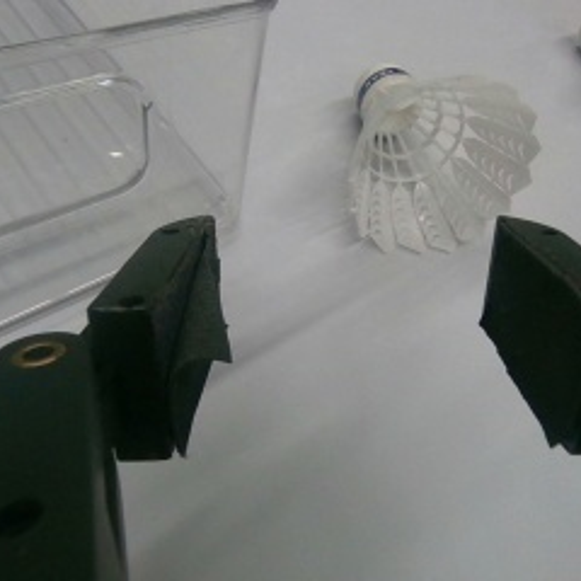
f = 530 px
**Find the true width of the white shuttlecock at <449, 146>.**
6.5 cm.

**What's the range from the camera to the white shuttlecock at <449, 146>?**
20.9 cm.

